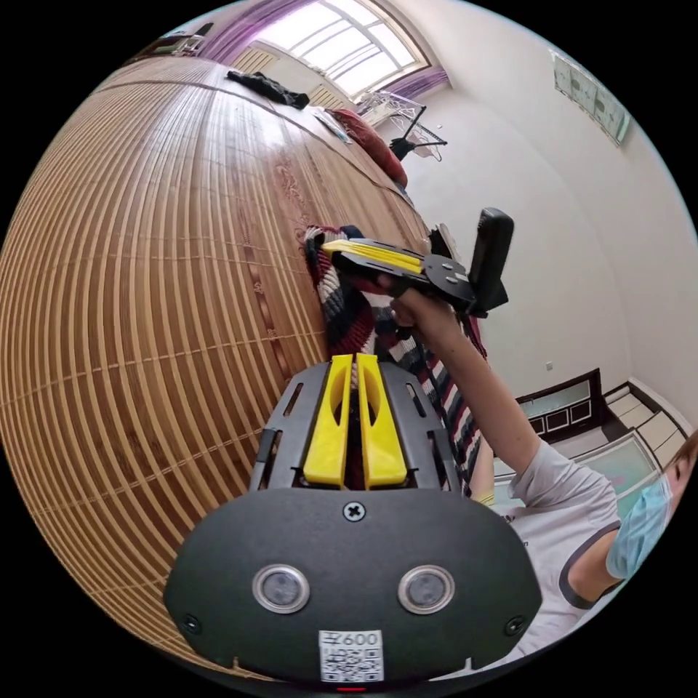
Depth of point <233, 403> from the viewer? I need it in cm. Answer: Somewhere near 17.9 centimeters.
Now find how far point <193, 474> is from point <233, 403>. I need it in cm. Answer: It comes to 7.9 centimeters.
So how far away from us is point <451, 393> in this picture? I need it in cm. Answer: That's 69.9 centimeters.
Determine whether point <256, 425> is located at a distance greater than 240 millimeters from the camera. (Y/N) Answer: N
